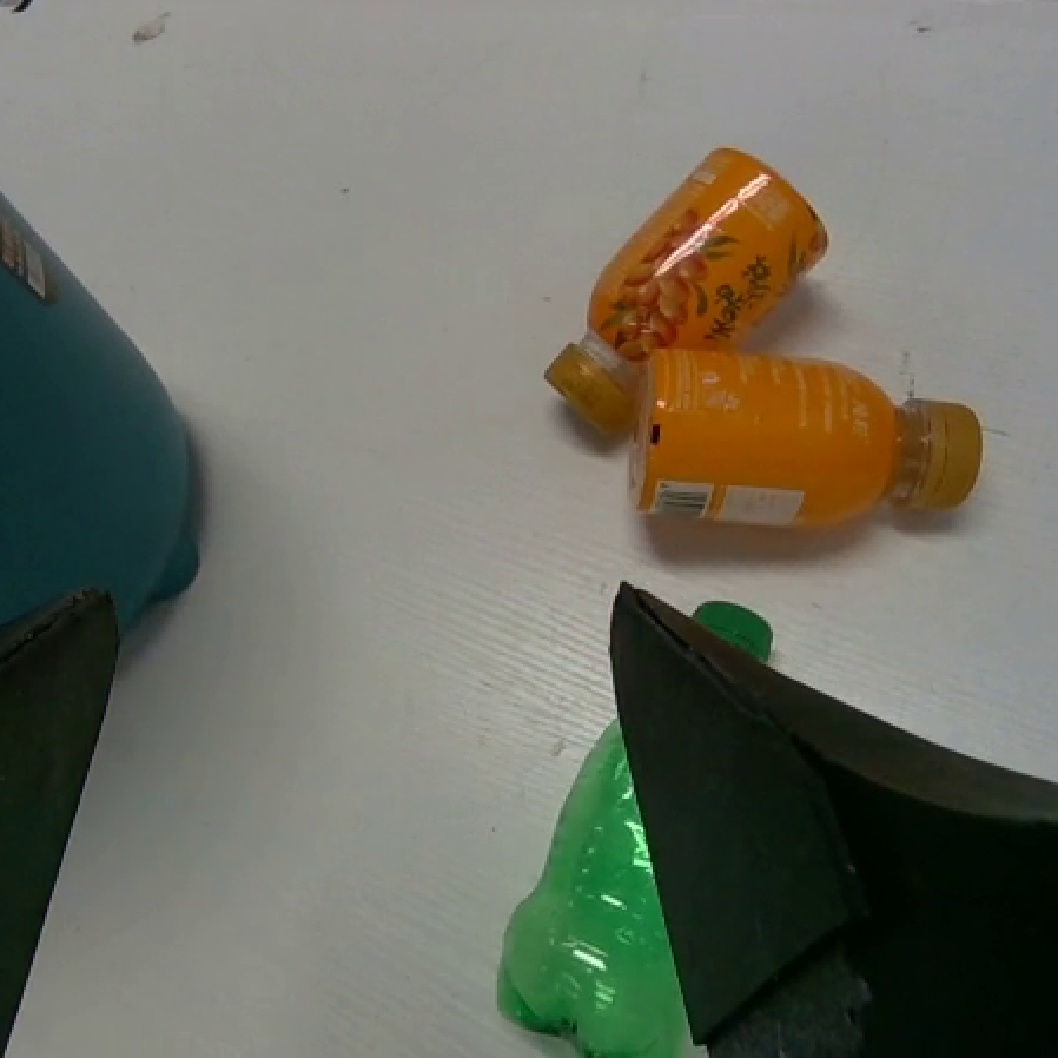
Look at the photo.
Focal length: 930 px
- Reading the scene right to left like a line of text, which comes first, the orange bottle at (748, 439) or the green bottle at (585, 962)?
- The orange bottle
- If a pan meant to centre the orange bottle at (748, 439) went the right way but far too far, which edge of the view would the orange bottle at (748, 439) drift toward, right or left?
- Left
